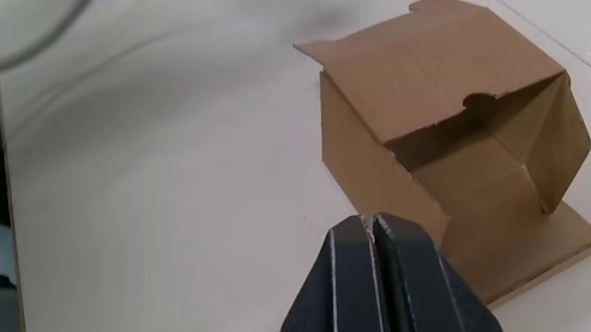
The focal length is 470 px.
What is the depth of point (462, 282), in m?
0.071
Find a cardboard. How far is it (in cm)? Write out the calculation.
Pixel: (451, 150)
Edges: (405, 15), (515, 294)
Apparent size = √((515 − 405)² + (294 − 15)²) = 300 px
Physical size ≈ 16.7 cm
Depth = focal length × physical size ÷ apparent size = 470 × 16.7 ÷ 300 = 26.2 cm
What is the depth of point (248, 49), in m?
0.362
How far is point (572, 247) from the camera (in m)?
0.243
